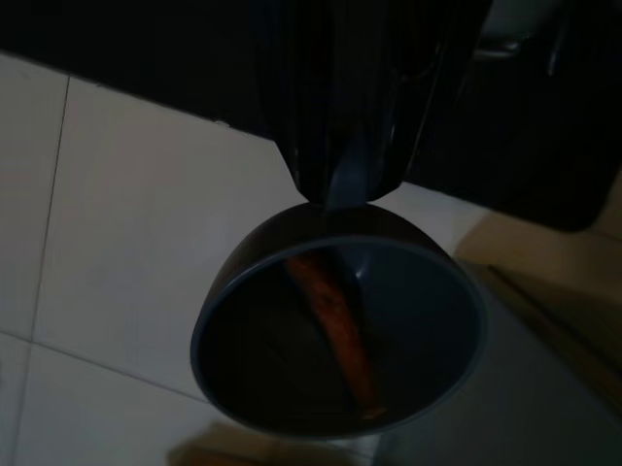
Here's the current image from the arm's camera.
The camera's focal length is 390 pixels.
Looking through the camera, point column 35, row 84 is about 67 cm away.
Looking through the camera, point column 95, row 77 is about 67 cm away.
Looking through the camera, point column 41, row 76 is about 67 cm away.
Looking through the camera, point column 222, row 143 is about 68 cm away.
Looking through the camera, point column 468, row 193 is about 69 cm away.
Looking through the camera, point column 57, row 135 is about 70 cm away.
